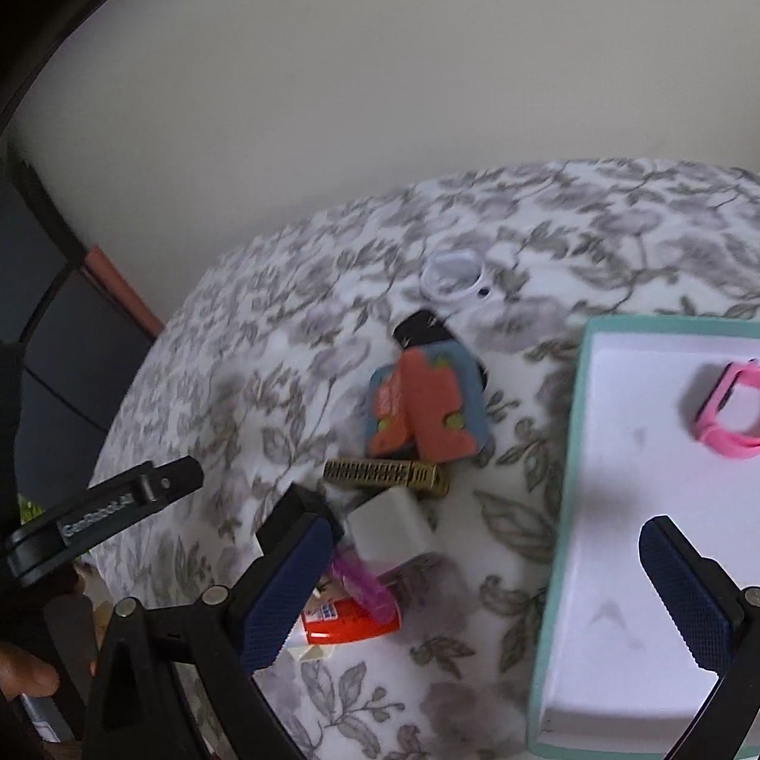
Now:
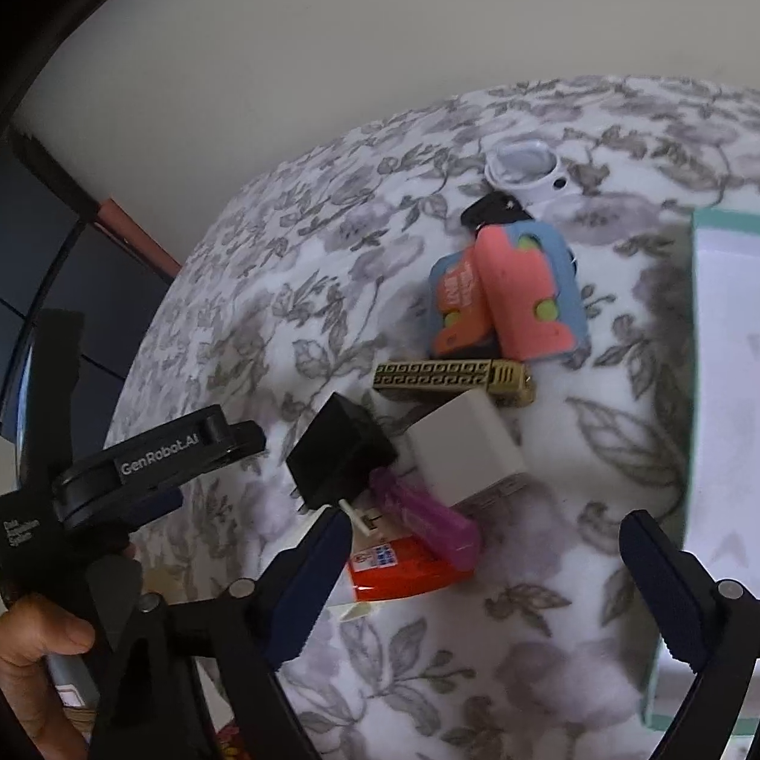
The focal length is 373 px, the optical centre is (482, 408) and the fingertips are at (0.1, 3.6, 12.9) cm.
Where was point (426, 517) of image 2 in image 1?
[359, 584]
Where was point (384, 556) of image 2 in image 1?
[328, 611]
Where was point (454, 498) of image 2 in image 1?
[380, 570]
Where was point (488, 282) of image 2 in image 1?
[409, 397]
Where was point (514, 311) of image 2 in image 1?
[427, 423]
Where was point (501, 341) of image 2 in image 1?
[418, 446]
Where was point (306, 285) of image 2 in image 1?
[273, 376]
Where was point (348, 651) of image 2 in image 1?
[307, 687]
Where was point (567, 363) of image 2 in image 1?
[475, 461]
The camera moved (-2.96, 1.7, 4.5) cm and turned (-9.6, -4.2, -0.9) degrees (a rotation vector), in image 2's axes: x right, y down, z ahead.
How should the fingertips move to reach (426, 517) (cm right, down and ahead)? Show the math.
Same point in image 1: (359, 584)
Lens distortion: too large to triangulate
Estimated depth ≈ 13.2 cm
Right of the camera = (x - centre x) · depth / focal length = (426 - 482) · 13.2 / 373 = -2.0 cm
Down from the camera = (y - centre y) · depth / focal length = (517 - 408) · 13.2 / 373 = 3.9 cm
Offset = (right, down, depth) - fingertips = (-2.0, 3.9, 13.2) - (0.1, 3.6, 12.9) = (-2.1, 0.3, 0.3) cm
Between the fingers? maybe
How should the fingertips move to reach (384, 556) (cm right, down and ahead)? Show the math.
Same point in image 1: (328, 611)
Lens distortion: too large to triangulate
Estimated depth ≈ 13.4 cm
Right of the camera ≈ -3.9 cm
Down from the camera ≈ 5.8 cm
Offset = (right, down, depth) - fingertips = (-3.9, 5.8, 13.4) - (0.1, 3.6, 12.9) = (-4.0, 2.2, 0.5) cm
Between the fingers? no
